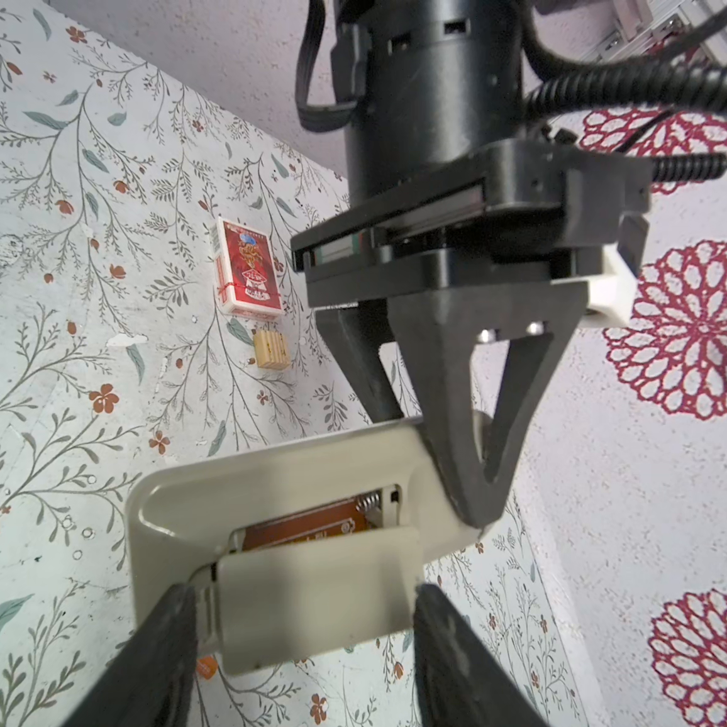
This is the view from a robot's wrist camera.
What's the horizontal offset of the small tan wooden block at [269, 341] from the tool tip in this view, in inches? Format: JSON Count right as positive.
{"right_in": -1.1}

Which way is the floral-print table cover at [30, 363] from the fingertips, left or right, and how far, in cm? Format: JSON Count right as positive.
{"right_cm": -16.8}

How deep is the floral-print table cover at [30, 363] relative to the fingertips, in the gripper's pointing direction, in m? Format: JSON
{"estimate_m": 0.175}

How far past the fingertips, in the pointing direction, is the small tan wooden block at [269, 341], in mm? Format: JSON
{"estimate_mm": 295}

